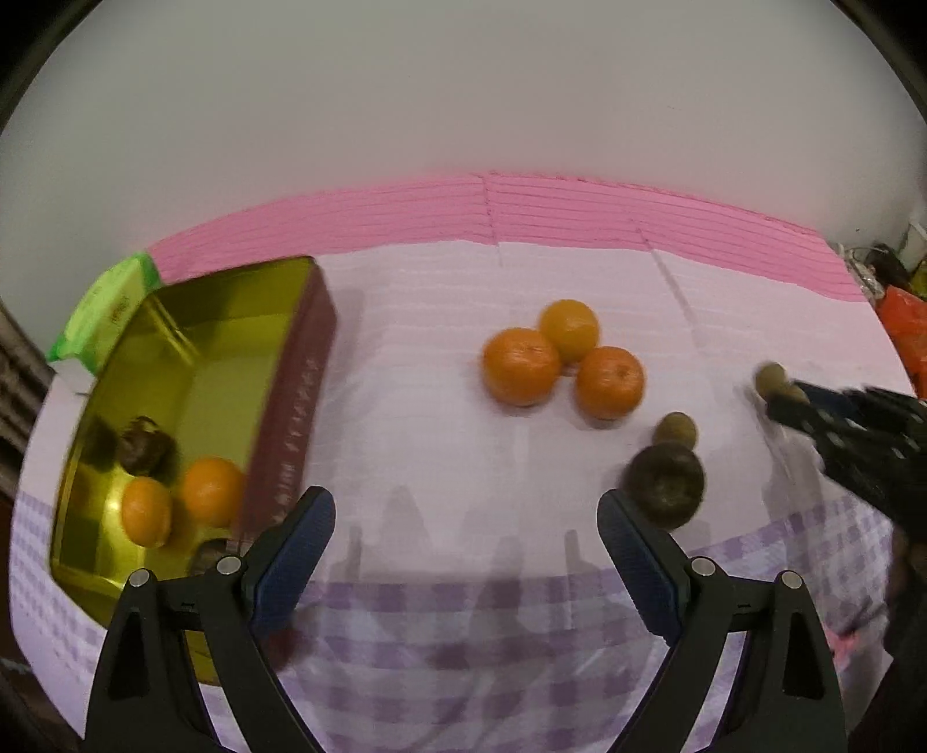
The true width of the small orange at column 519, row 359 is 4.5 centimetres.
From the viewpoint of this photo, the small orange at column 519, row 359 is 19.1 centimetres away.
